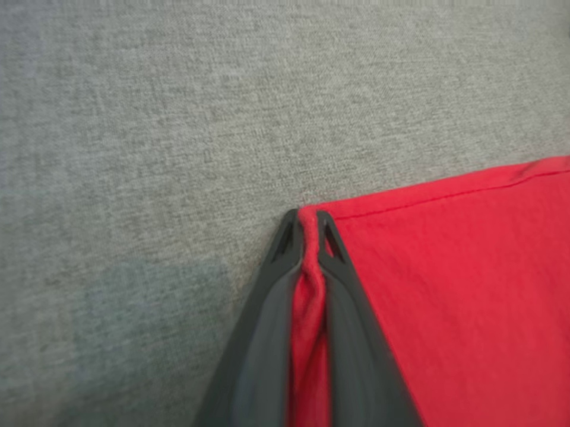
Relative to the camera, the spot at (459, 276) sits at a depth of 0.098 m.
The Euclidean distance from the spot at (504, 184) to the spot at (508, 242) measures 0.024 m.
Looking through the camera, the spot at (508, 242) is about 0.107 m away.
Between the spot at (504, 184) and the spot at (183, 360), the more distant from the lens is the spot at (504, 184).
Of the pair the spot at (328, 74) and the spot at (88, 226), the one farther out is the spot at (328, 74).
